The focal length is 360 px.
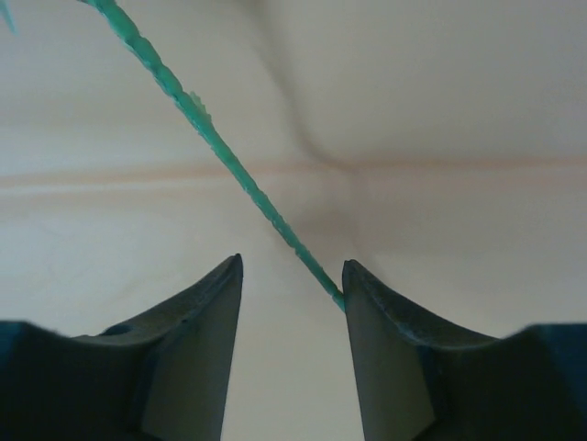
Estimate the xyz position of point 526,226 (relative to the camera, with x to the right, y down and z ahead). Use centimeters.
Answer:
(10.5, 0.3, 16.2)

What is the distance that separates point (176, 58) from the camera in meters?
0.139

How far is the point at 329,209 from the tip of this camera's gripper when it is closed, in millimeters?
31

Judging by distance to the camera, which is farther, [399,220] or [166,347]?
[399,220]

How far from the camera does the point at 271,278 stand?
176 mm

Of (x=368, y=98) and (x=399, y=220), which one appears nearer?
(x=368, y=98)

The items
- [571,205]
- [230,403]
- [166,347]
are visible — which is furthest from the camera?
[230,403]

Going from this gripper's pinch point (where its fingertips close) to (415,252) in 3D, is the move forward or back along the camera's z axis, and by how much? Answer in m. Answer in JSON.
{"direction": "forward", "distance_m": 0.020}

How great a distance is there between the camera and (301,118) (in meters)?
0.146

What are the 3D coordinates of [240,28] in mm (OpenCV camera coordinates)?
(-20, -72, 134)

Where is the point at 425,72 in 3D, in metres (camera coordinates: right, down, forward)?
(0.050, -0.056, 0.137)

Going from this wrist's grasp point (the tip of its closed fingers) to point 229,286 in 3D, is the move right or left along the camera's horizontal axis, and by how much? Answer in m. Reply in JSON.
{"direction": "left", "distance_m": 0.020}

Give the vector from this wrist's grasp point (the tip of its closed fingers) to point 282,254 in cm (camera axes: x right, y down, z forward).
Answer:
(-0.5, -0.3, 2.2)

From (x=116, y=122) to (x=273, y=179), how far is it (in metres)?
0.070

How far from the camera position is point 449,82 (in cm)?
13.8

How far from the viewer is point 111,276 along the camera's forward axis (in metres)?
0.178

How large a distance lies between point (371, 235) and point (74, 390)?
0.138m

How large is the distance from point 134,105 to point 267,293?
4.08 inches

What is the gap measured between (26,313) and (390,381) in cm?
19.9

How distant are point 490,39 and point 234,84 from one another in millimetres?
98

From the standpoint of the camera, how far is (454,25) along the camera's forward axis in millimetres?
131

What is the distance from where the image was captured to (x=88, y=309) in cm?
18.7

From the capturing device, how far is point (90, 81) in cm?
14.4

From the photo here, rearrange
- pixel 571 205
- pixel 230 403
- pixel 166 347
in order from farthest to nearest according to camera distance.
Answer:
pixel 230 403 > pixel 571 205 > pixel 166 347

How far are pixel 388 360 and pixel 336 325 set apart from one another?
0.112m

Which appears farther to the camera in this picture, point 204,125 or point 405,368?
point 204,125

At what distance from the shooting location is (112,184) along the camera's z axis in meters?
0.160
